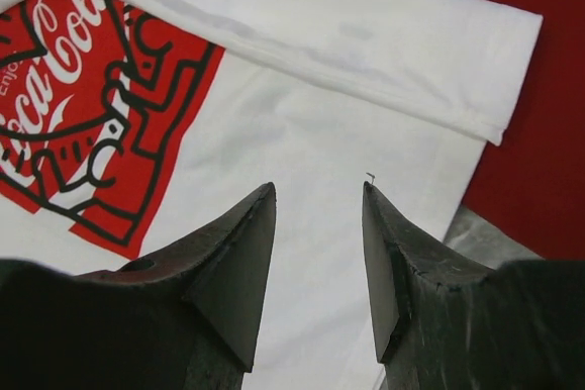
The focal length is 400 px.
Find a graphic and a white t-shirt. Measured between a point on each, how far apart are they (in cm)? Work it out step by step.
Graphic: at (104, 84), depth ≈ 34.3 cm
White t-shirt: at (337, 77), depth ≈ 29.1 cm
Offset in the image plane ≈ 20.2 cm
Depth offset = 34.3 − 29.1 = 5.2 cm
Total distance = √(offset in the image plane² + depth offset²) = √(20.2² + 5.2²) = 20.9 cm
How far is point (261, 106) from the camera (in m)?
0.320
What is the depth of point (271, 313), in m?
0.317
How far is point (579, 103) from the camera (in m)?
0.255
